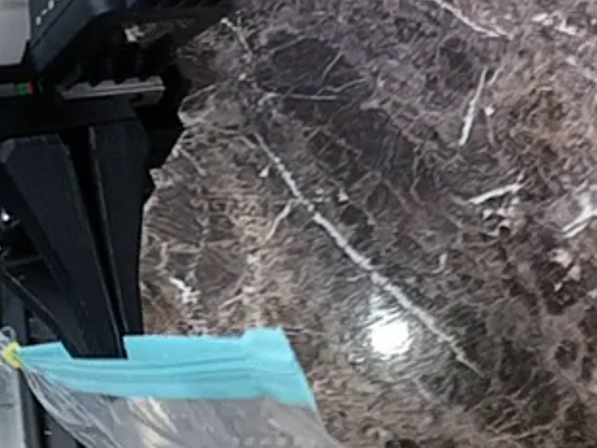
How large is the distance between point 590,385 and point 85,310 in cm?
31.7

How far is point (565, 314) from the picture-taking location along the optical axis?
0.403 meters

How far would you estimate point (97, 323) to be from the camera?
0.178 metres

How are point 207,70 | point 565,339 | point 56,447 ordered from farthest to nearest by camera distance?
point 207,70
point 56,447
point 565,339

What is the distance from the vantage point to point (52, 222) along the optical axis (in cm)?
17.4

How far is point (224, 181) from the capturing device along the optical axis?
53.3 centimetres

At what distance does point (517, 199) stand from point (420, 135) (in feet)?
0.319

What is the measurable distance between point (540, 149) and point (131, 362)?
0.392 meters

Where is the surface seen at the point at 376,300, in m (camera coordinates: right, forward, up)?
(0.053, 0.441, -0.052)

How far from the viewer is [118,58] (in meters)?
0.159

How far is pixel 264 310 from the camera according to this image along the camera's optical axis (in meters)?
0.457

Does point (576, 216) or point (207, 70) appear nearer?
point (576, 216)

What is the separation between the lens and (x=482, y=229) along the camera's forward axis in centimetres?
45.3

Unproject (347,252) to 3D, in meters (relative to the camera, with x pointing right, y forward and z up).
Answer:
(0.035, 0.469, -0.021)

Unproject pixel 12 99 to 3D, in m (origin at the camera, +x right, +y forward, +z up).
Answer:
(-0.082, 0.176, 0.036)

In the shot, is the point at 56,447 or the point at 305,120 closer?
the point at 56,447

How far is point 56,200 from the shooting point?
0.176 m

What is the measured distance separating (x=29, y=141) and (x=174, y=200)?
361 millimetres

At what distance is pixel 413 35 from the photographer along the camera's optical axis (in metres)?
0.583

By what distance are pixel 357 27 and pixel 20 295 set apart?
0.476m

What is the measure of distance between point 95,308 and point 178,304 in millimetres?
298

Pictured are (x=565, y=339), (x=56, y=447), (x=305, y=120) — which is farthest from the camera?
(x=305, y=120)

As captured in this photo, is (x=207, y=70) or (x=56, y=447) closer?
(x=56, y=447)
